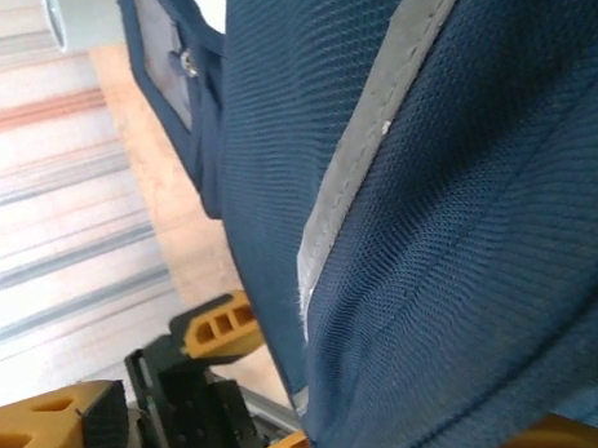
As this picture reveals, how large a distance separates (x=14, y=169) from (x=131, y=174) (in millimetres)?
168

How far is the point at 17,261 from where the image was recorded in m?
0.707

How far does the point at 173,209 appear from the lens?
62.8cm

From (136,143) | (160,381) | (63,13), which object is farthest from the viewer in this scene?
(136,143)

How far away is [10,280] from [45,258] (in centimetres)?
5.6

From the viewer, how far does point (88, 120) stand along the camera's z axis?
76.8cm

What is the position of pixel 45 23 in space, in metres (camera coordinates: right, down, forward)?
(-0.391, -0.310, 0.751)

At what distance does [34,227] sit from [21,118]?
166 millimetres

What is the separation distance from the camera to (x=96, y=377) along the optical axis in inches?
29.32

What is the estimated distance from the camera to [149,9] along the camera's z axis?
0.910ft

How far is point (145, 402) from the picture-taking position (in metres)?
0.251

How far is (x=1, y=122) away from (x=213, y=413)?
645 millimetres

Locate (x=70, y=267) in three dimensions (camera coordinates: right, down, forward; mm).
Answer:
(-344, 66, 740)

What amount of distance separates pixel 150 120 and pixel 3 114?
0.967 feet

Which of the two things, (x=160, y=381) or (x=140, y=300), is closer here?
(x=160, y=381)

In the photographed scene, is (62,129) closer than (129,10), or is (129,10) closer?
(129,10)

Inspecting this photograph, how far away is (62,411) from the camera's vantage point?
76 mm

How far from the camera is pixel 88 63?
77.6 cm

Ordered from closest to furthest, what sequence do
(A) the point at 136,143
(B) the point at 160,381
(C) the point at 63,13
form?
1. (B) the point at 160,381
2. (C) the point at 63,13
3. (A) the point at 136,143

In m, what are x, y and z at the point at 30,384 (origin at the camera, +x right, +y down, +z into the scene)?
(-0.387, 0.231, 0.703)

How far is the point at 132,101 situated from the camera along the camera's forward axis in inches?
24.28

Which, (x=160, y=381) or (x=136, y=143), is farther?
(x=136, y=143)

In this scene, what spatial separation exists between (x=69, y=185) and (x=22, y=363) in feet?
0.881
